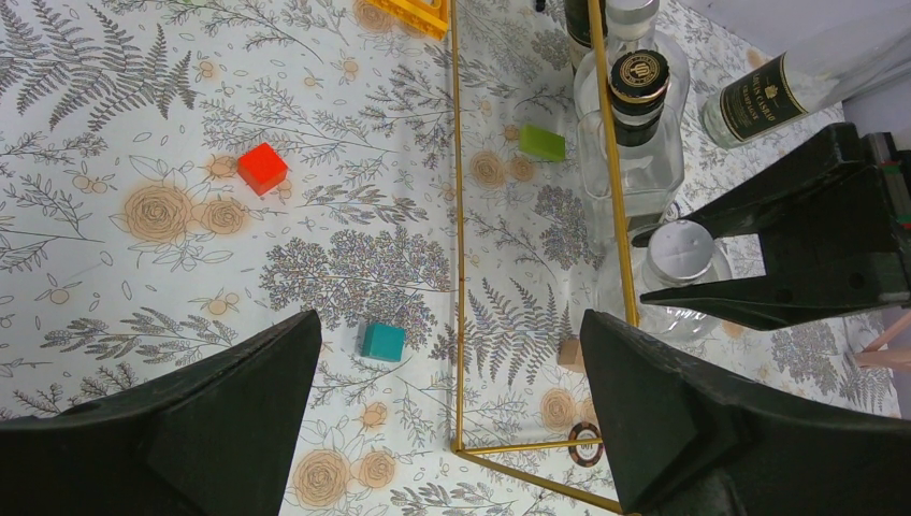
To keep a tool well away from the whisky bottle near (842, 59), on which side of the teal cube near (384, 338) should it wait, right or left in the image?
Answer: left
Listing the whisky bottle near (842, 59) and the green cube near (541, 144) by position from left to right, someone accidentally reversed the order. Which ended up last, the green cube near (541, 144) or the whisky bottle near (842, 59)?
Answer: the green cube
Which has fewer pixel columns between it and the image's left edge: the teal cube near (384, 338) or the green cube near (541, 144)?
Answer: the teal cube
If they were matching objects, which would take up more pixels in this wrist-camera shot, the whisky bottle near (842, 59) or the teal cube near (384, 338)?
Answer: the teal cube
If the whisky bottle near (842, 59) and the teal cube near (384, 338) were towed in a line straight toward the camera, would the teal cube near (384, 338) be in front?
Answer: yes
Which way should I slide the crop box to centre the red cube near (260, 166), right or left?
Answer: left
